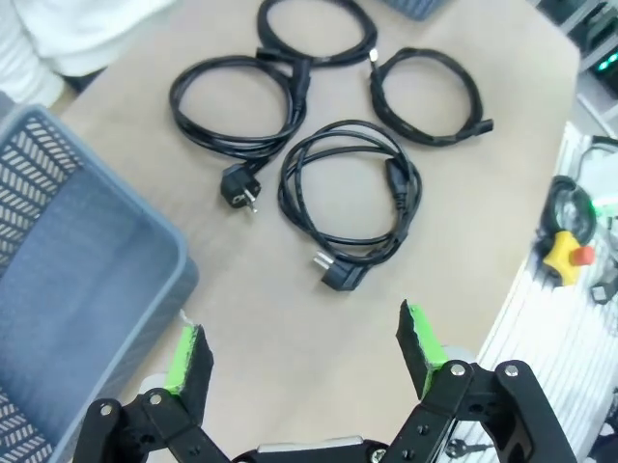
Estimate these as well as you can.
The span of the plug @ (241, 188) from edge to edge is 4 centimeters.
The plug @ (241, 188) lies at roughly 34 centimeters from the camera.
